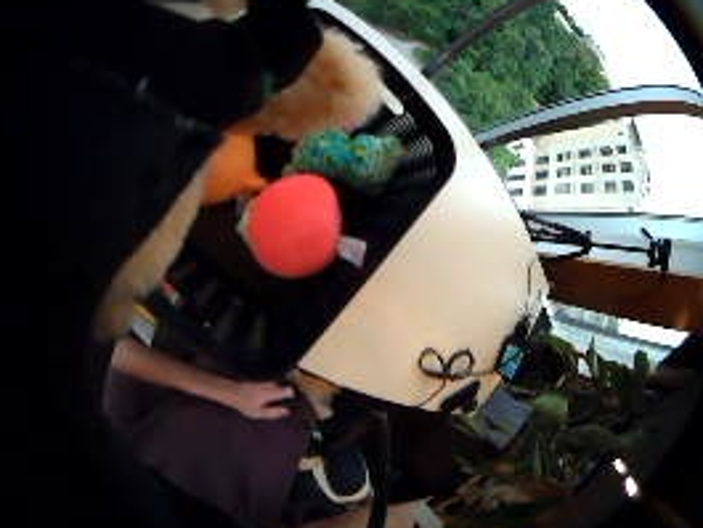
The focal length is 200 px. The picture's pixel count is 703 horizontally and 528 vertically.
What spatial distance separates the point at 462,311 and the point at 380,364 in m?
0.204

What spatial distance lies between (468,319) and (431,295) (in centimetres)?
12.9

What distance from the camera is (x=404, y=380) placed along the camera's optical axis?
395 millimetres

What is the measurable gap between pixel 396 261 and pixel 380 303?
80 millimetres

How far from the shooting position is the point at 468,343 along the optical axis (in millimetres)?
416

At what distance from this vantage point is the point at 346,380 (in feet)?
1.205

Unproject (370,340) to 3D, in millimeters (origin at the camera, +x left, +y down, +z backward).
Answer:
(-32, 142, -360)

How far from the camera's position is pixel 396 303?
0.357 meters

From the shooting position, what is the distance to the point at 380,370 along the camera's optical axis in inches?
14.85

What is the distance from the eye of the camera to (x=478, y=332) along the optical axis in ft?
1.377

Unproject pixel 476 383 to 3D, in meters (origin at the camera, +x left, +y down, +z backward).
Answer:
(-0.377, 0.397, -0.519)

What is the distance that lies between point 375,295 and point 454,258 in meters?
0.176

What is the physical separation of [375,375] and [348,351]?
82mm

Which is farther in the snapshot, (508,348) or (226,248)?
(508,348)

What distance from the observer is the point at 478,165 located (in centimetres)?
34.8

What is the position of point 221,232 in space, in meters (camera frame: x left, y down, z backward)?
(0.226, -0.047, -0.312)

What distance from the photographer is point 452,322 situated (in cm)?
39.1

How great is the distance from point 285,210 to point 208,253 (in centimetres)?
21.7

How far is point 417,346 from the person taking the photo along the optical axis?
15.07 inches
